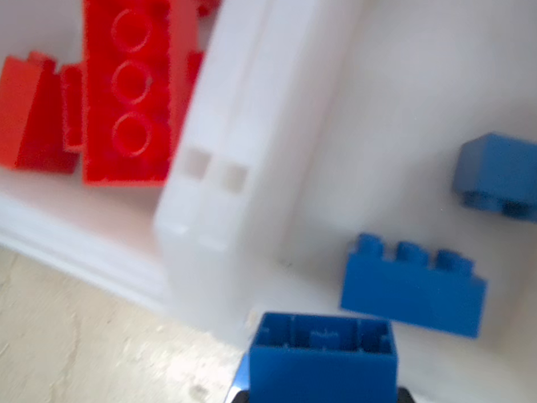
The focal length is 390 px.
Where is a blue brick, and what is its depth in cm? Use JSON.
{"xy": [416, 293], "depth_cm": 13.3}
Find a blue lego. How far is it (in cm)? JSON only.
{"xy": [516, 179], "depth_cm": 13.0}
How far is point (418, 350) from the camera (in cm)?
13.2
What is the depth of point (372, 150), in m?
0.164
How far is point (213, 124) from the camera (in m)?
0.094
